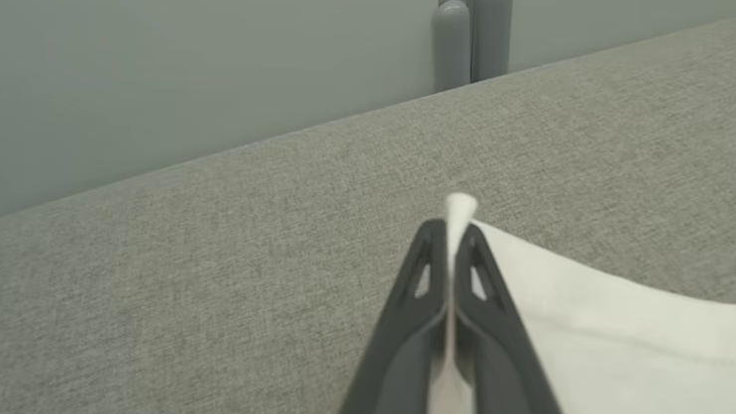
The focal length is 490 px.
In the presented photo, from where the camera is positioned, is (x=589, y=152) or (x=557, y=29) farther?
(x=557, y=29)

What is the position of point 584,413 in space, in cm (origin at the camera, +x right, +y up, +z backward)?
(5.4, -5.2, -11.4)

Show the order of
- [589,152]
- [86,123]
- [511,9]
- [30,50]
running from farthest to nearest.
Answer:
[511,9] > [86,123] > [30,50] > [589,152]

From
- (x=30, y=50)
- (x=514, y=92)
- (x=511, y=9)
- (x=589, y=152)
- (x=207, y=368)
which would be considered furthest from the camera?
(x=511, y=9)

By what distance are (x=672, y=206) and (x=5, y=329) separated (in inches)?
8.67

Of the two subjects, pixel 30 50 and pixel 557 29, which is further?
pixel 557 29

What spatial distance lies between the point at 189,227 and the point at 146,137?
0.353 m

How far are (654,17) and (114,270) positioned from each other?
66.1 cm

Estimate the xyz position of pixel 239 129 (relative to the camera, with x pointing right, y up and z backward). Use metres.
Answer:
(-0.130, 0.080, -0.514)

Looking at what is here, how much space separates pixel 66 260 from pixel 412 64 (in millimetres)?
406

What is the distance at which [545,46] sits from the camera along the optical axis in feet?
1.849

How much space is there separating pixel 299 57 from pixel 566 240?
1.246 feet

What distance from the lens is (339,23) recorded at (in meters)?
0.456

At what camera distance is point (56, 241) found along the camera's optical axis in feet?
0.614

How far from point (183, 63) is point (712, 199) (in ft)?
1.395

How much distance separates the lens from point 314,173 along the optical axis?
190mm

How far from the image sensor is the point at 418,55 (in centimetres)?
50.5

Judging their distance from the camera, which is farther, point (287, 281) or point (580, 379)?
point (287, 281)

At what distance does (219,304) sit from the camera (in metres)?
0.155

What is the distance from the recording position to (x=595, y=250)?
0.145 meters

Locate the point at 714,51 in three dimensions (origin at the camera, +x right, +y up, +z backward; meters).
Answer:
(0.164, 0.075, -0.208)

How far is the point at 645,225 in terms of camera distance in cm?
14.8

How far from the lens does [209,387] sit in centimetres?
13.7
